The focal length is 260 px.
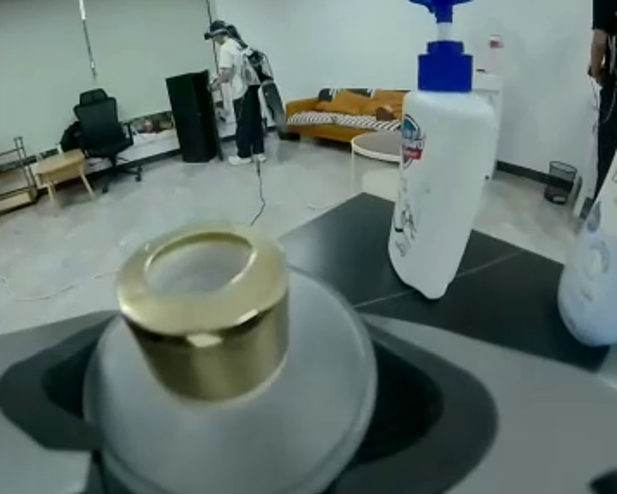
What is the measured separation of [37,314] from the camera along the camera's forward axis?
1.001 m

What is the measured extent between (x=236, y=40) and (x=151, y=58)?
1565 millimetres

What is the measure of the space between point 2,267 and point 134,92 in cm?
280.4

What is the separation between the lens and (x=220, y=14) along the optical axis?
272.1 cm

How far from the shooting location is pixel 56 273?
126.6cm

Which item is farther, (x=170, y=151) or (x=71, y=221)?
(x=170, y=151)

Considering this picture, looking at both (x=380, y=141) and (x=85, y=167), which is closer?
(x=380, y=141)

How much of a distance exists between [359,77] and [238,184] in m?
2.213

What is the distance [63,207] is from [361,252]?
3060mm

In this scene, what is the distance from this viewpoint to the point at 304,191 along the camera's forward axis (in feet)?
7.094

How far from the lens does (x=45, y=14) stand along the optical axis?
4.230 feet

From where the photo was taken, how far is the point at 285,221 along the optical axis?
1771 mm

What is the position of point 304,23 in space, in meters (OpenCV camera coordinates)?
(0.128, -3.242, 3.047)

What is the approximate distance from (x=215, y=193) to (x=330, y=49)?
267.8 cm

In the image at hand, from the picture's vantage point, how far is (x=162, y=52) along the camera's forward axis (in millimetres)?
2592

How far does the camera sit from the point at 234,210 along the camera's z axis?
6.368ft

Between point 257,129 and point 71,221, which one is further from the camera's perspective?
point 257,129

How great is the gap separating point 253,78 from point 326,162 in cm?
119.2

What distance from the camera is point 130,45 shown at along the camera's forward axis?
2.258 meters

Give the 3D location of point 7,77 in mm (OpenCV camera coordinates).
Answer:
(-3536, -1899, 1355)

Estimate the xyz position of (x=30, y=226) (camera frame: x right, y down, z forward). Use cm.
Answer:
(-265.1, -4.7, 165.5)
